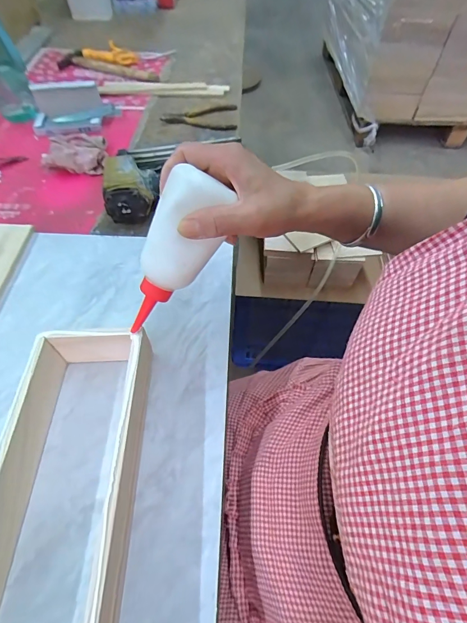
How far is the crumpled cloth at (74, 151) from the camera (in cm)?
58.6
